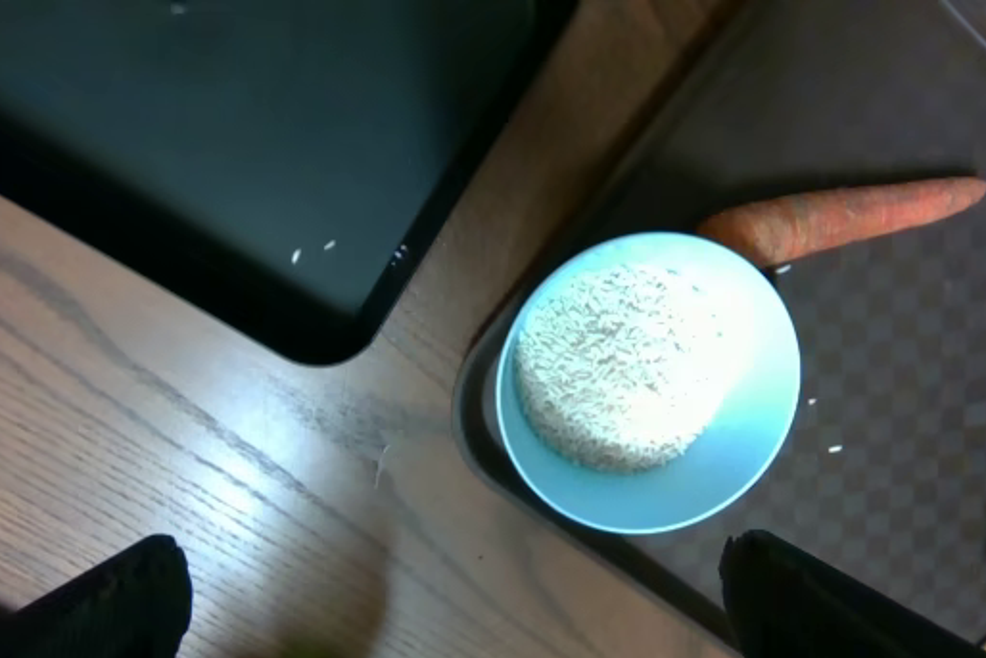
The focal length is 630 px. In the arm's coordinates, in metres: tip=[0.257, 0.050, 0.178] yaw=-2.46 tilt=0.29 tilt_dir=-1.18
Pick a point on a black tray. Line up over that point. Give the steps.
Black tray: at (219, 154)
Spot straight below the gripper: (414, 348)
Offset right in the image ~ -0.080 m
Offset up in the image ~ 0.083 m
Image right, in the arm's axes = (cos(yaw), sin(yaw)) = (cos(-2.46), sin(-2.46)) = (-0.777, -0.630)
Image up, in the arm's axes = (-sin(yaw), cos(yaw)) = (0.630, -0.777)
Move = offset right * image right + offset up * image up = -0.080 * (-0.777, -0.630) + 0.083 * (0.630, -0.777) = (0.114, -0.014) m
Goal = tip + move = (0.257, 0.050) + (0.114, -0.014) = (0.371, 0.036) m
Length of the move = sqrt(0.114**2 + (-0.014)**2) = 0.115 m
Lined up before the move (within 0.02 m)? 0.115 >= 0.02, so no
